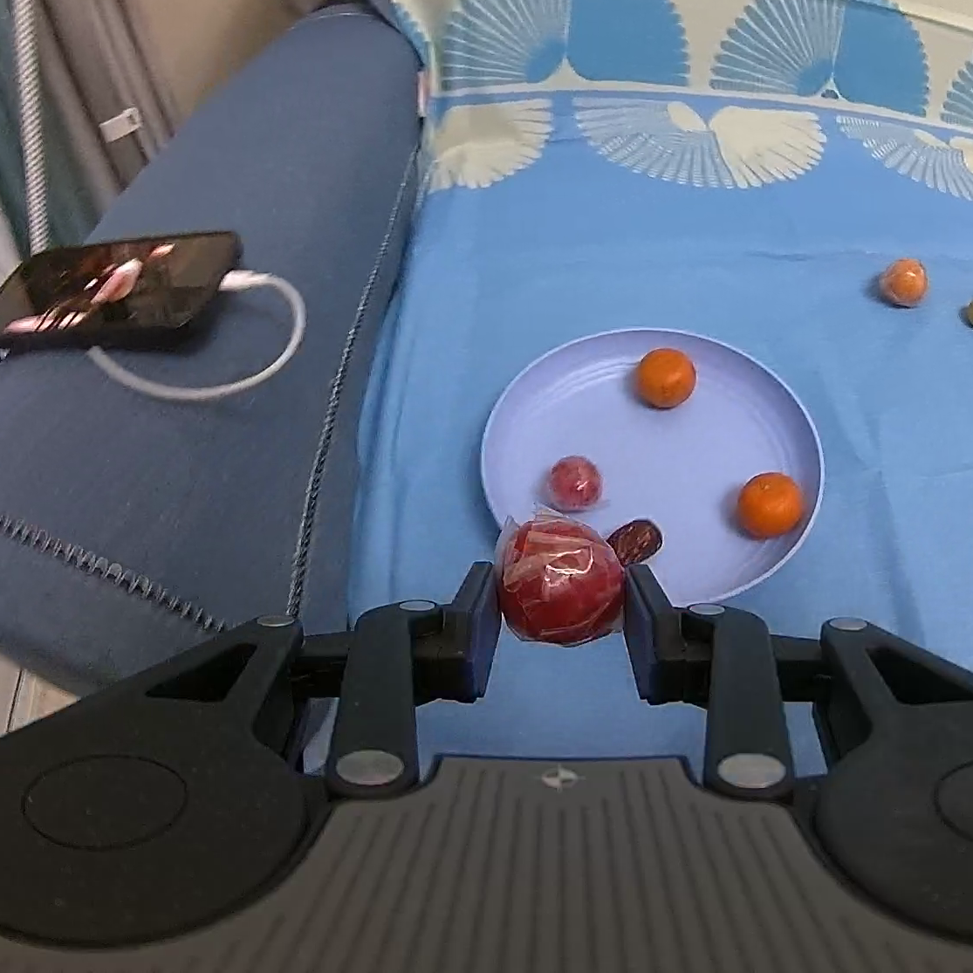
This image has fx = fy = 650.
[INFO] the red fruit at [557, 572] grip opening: 3 cm
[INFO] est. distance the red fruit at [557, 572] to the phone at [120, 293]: 27 cm
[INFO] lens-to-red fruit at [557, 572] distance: 14 cm
